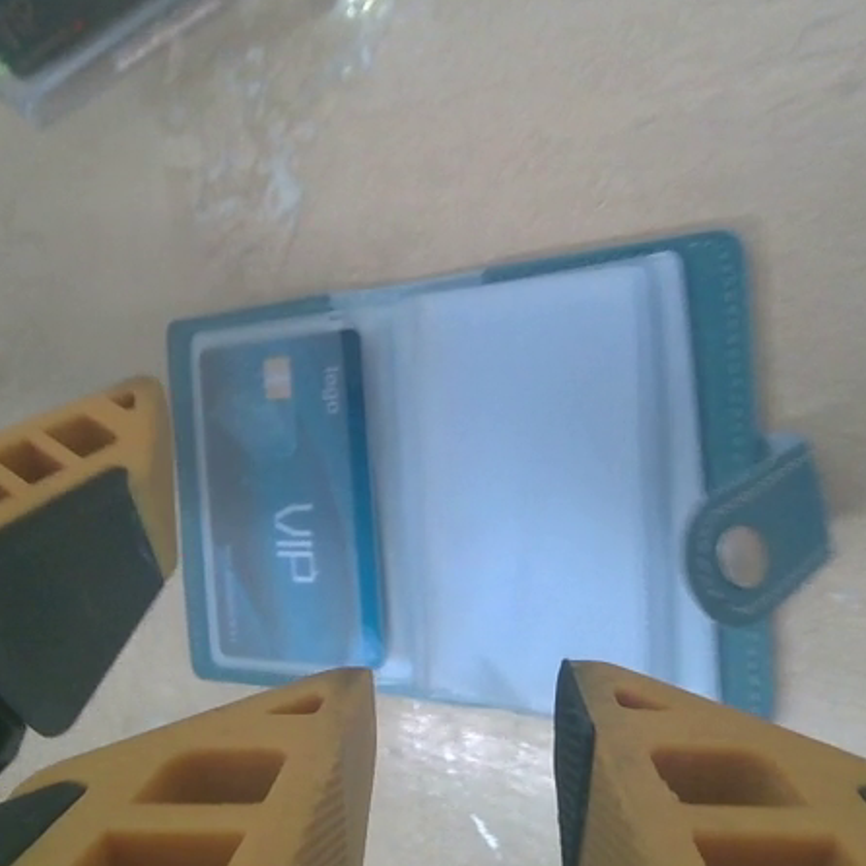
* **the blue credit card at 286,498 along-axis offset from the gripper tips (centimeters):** 10.4
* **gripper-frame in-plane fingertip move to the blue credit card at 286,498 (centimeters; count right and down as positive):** [-5.0, 3.6]
